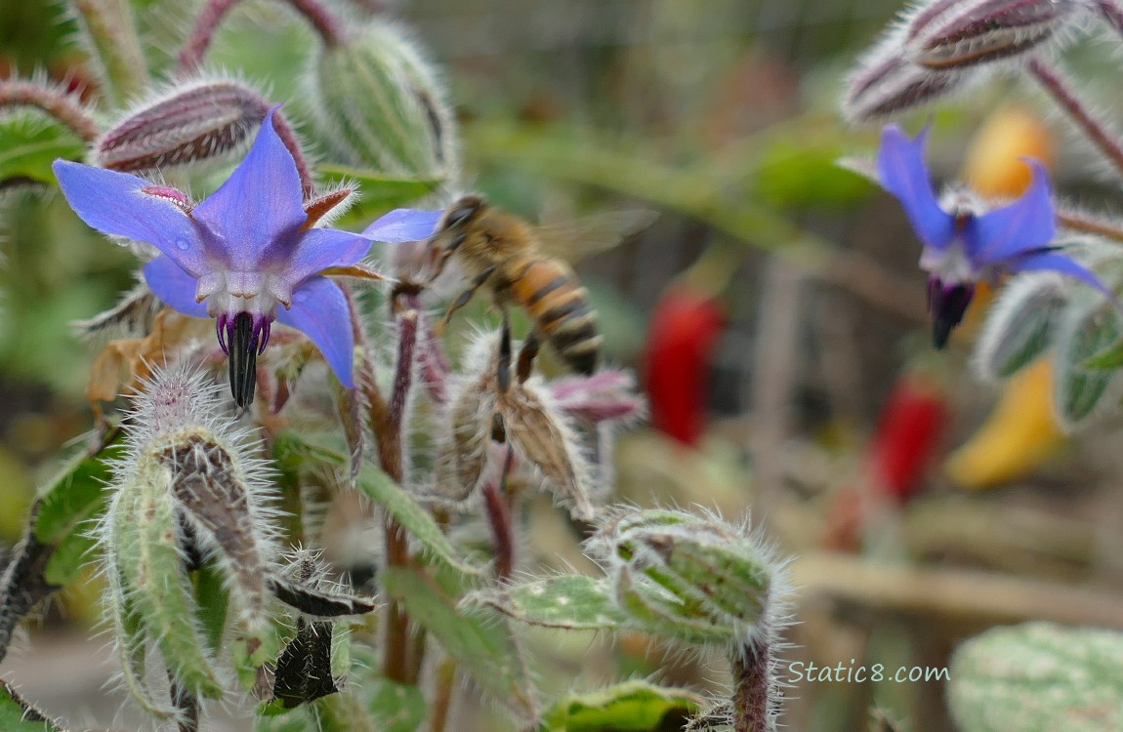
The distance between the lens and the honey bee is eleven centimetres.
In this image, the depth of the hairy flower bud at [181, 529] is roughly nine centimetres.
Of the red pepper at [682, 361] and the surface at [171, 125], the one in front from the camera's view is the surface at [171, 125].
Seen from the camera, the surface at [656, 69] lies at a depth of thirty-one centimetres.
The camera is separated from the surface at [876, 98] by twelve centimetres.
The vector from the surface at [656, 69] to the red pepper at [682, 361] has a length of eleven centimetres.
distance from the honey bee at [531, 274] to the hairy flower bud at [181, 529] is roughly three centimetres
